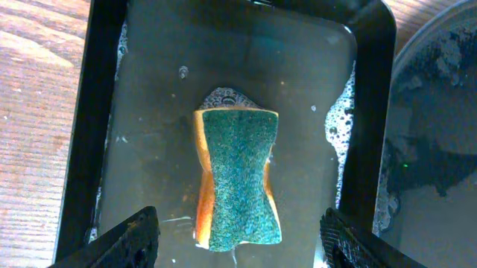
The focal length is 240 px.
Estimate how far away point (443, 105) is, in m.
0.22
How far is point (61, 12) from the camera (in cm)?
15.5
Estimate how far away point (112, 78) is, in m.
0.16
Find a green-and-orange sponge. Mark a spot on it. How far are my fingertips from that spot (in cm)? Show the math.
Where the fingertips would meet: at (238, 219), depth ≈ 9.5 cm
Green-and-orange sponge: at (240, 179), depth ≈ 15.1 cm
Forward = object depth − fingertip depth = 15.1 − 9.5 = 5.6 cm
Right of the fingertips ≈ 0.1 cm
Down from the fingertips ≈ -0.6 cm
Total distance = √(forward² + right² + down²) = √(5.6² + 0.1² + (-0.6)²) = 5.6 cm
